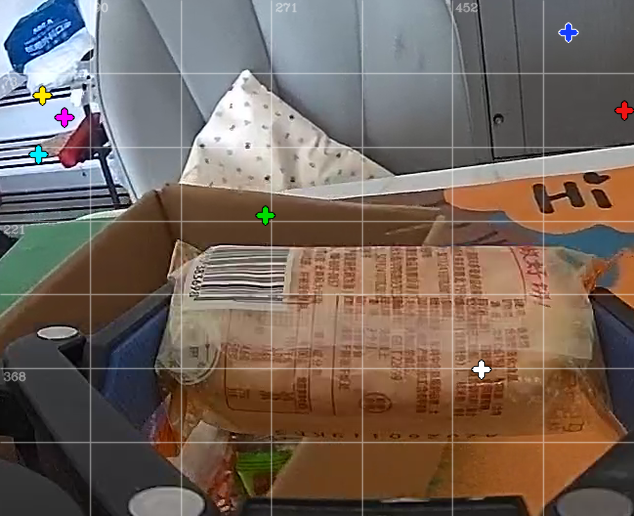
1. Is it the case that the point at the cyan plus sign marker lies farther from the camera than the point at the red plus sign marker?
Yes.
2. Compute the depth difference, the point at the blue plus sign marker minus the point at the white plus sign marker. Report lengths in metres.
1.65 metres.
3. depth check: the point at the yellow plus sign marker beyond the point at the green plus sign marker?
Yes.
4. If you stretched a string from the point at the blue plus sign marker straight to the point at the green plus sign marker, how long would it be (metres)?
1.69 metres.
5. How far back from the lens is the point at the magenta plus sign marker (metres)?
2.06 metres.
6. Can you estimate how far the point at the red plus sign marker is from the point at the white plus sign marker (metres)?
1.98 metres.
